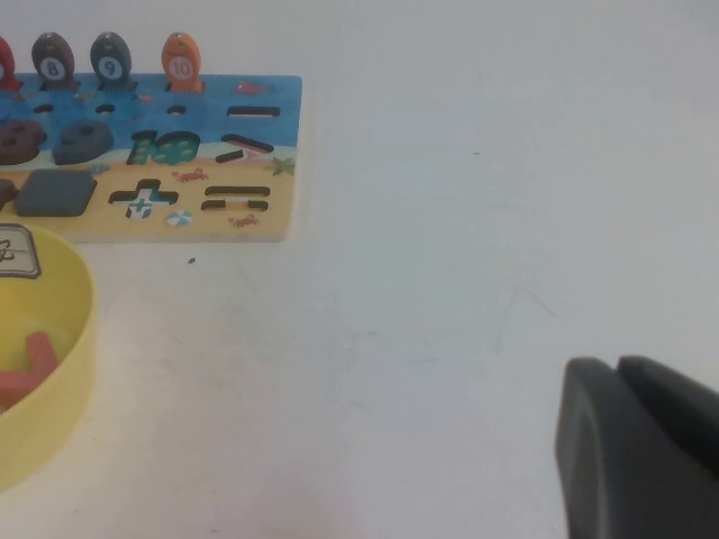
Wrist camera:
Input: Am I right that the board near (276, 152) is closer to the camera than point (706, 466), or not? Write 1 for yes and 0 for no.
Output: 0
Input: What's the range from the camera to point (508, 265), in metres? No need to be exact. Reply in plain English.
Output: In camera coordinates, point (508, 265) has a depth of 0.32m.
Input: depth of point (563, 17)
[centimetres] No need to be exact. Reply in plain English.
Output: The camera sees point (563, 17) at a depth of 54cm.
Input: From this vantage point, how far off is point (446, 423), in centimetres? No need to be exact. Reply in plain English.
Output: The estimated depth of point (446, 423) from the camera is 26cm.
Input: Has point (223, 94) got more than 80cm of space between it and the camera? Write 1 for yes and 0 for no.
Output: 0
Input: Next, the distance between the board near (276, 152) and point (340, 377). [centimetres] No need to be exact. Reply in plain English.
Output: distance from the board near (276, 152) to point (340, 377) is roughly 16cm
